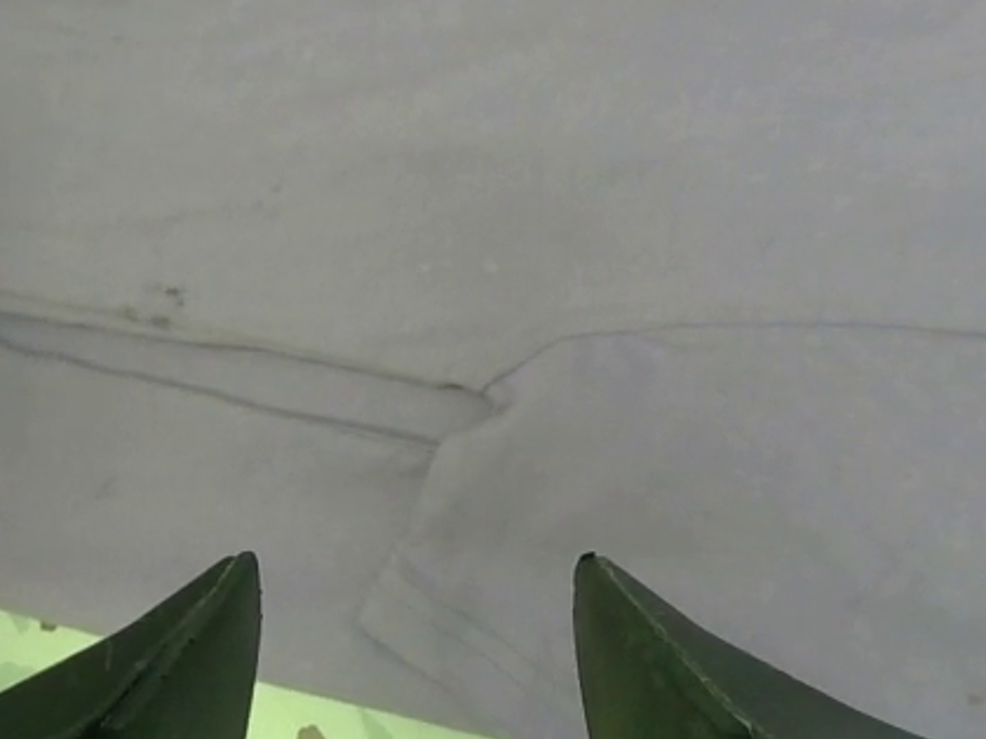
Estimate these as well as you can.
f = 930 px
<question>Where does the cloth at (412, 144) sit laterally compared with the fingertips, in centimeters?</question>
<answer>0.2 cm left</answer>
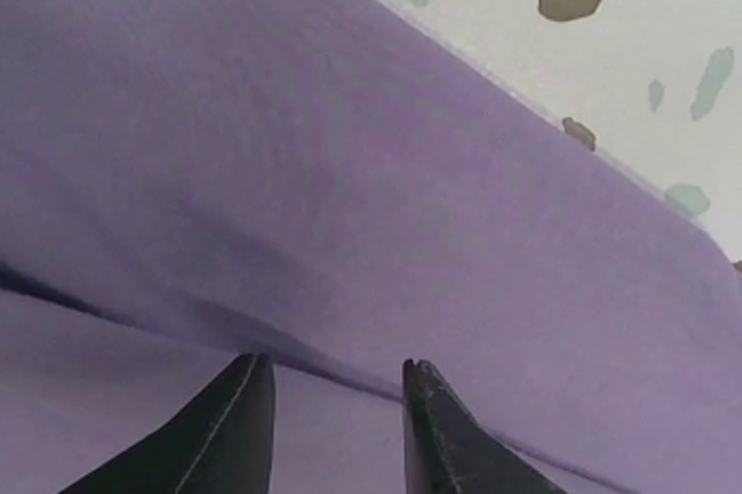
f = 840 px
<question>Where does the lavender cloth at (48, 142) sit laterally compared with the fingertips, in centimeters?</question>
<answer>5.3 cm left</answer>
